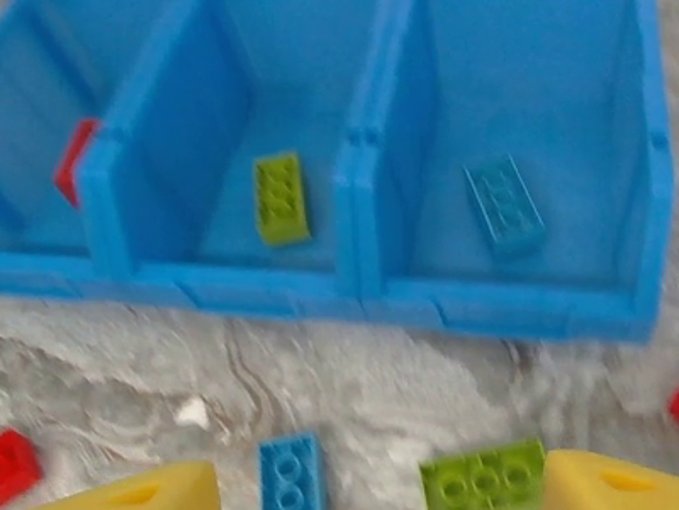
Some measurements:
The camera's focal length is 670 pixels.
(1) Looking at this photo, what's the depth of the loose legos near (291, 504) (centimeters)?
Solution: 34.5 centimeters.
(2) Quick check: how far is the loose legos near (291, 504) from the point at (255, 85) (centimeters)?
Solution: Best guess: 33.2 centimeters.
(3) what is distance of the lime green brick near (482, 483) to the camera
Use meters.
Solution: The camera is 0.329 meters from the lime green brick near (482, 483).
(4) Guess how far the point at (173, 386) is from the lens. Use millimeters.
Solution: Looks like 419 millimeters.
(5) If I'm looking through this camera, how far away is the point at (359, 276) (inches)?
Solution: 13.9 inches, roughly.
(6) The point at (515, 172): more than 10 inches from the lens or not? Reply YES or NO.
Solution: YES
